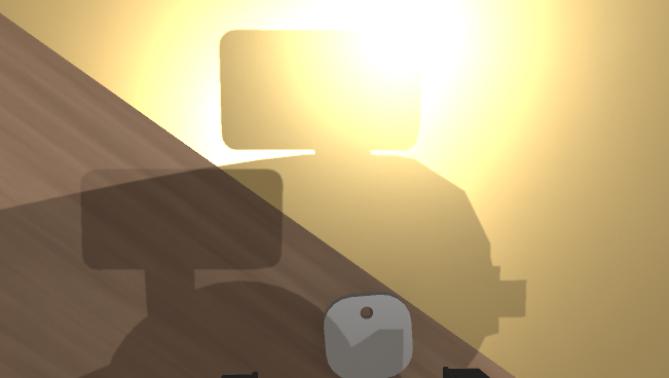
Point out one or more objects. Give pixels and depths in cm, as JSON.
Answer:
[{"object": "key", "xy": [369, 352], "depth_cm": 18.5}]

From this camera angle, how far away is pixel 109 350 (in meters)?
0.184

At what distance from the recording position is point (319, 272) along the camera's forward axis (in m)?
0.184

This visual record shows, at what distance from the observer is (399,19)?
177 mm

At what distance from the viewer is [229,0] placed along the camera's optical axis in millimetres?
174

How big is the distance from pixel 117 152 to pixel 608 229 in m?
0.152

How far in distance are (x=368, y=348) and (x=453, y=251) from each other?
0.040m

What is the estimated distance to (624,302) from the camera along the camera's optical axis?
19.1 cm

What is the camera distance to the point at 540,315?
0.623 ft

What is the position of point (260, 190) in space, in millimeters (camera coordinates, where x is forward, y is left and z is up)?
(181, 23, 0)

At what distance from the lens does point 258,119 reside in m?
0.178

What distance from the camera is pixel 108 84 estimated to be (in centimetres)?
17.5

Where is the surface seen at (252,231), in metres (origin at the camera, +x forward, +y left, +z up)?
(0.182, 0.025, -0.013)

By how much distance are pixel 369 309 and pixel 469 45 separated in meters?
0.085
